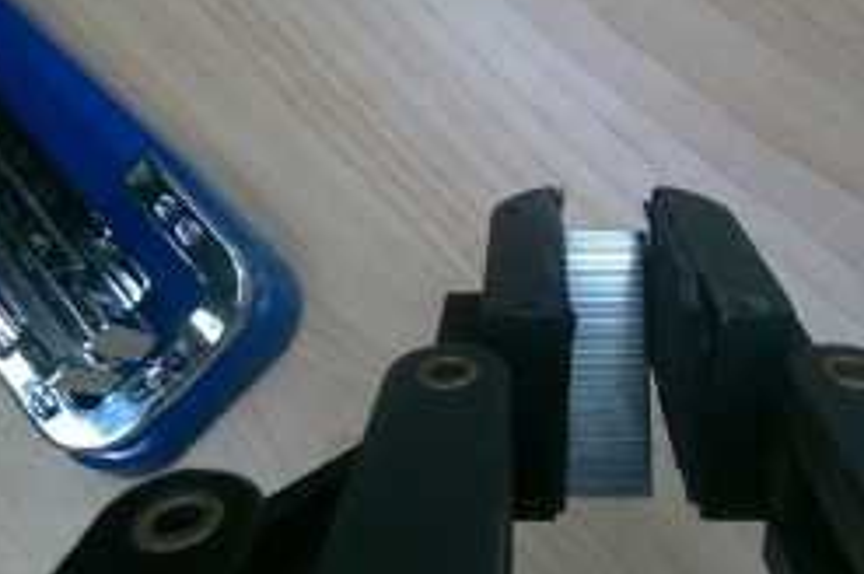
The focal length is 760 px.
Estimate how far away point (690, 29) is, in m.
0.18
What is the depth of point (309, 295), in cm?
17.0
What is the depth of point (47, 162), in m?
0.16
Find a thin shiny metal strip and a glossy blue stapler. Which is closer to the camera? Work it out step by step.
Thin shiny metal strip: pixel (610, 470), depth ≈ 9.1 cm
Glossy blue stapler: pixel (127, 295), depth ≈ 15.4 cm
Compare the depths: 9.1 < 15.4
Answer: thin shiny metal strip
